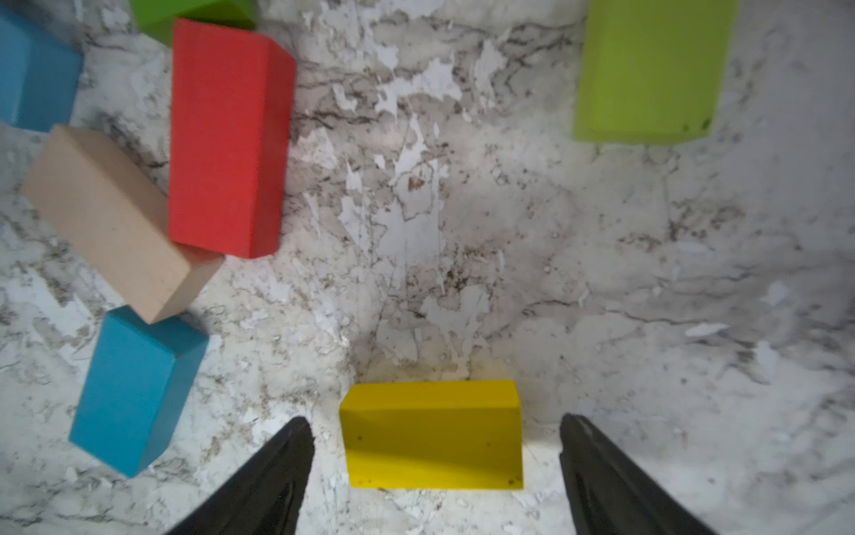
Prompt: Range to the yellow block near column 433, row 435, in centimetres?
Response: 9.7cm

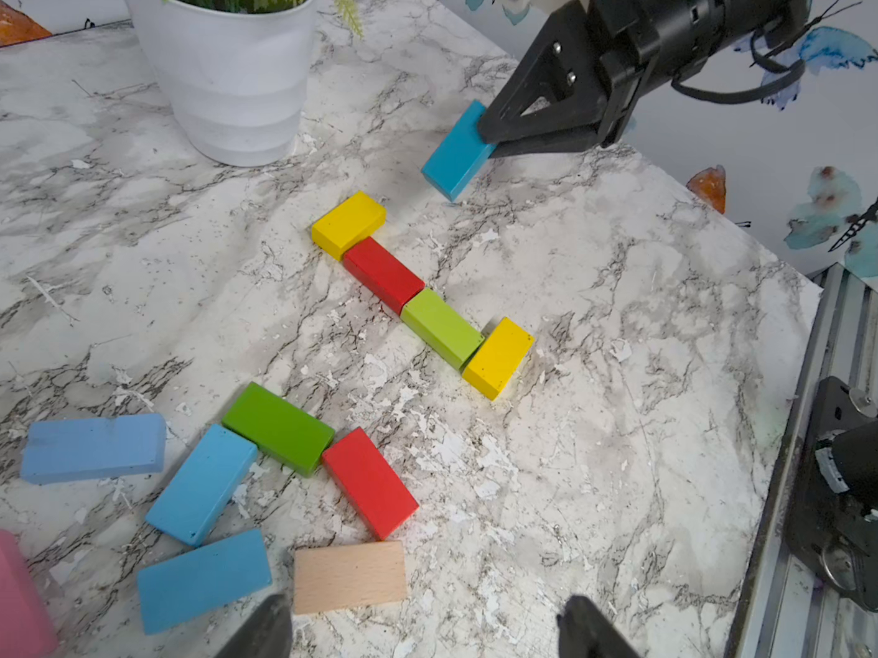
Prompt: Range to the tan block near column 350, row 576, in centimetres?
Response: 22.5cm

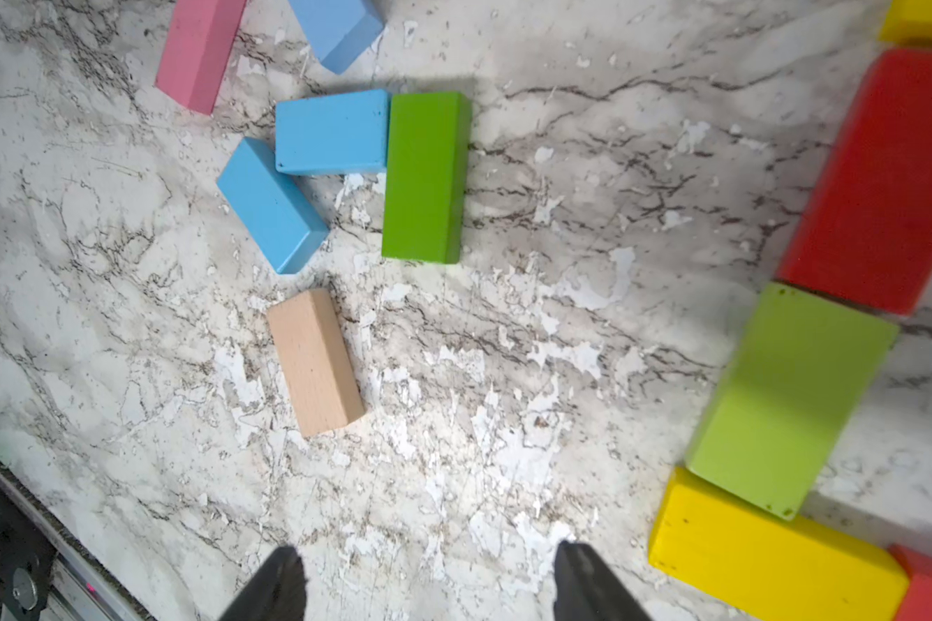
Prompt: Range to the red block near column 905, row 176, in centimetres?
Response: 12.3cm

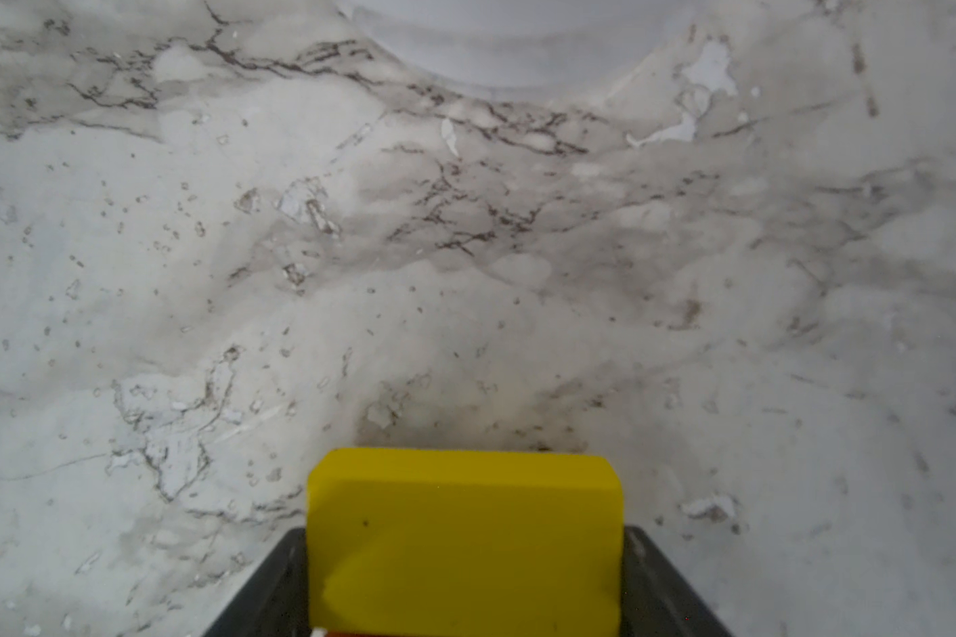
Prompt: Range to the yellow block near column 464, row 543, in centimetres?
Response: 8.6cm

